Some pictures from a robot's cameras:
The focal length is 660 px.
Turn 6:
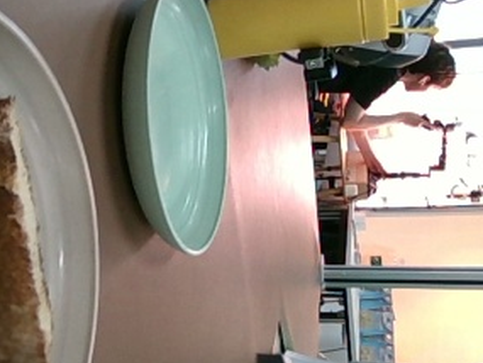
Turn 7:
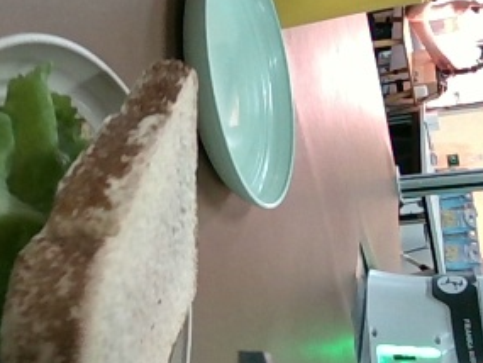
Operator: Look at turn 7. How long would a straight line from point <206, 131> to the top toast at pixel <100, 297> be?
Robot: The distance is about 0.290 m.
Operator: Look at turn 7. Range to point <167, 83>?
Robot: Maybe 0.205 m.
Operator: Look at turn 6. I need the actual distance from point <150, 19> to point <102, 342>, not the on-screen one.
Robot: My estimate is 0.199 m.
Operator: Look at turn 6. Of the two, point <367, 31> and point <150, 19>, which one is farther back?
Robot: Point <367, 31> lies farther out.
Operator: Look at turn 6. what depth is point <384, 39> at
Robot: It's roughly 0.603 m from the lens.
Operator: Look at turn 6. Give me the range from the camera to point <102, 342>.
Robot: 0.379 m.
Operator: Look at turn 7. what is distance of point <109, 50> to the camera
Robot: The depth is 0.338 m.
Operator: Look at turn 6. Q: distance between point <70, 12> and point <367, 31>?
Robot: Just about 0.312 m.
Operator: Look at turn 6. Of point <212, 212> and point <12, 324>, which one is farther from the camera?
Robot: Point <212, 212> is deeper.
